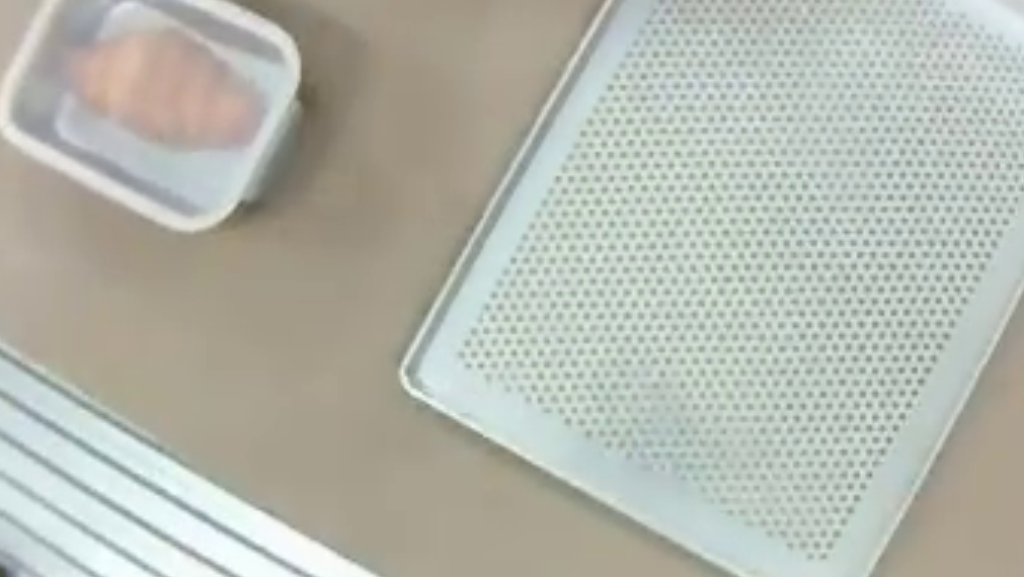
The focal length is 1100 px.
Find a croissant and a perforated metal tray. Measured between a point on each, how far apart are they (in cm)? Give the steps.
Croissant: pixel (150, 80), depth: about 62.3 cm
Perforated metal tray: pixel (733, 293), depth: about 65.0 cm
Offset across the image: about 38.2 cm
Depth offset = 65.0 - 62.3 = 2.7 cm
Straight-line distance = sqrt(offset across the image^2 + depth offset^2) = sqrt(38.2^2 + 2.7^2) = 38.3 cm
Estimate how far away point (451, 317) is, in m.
0.660
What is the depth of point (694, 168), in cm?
64.8
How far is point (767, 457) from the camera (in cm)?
65.4
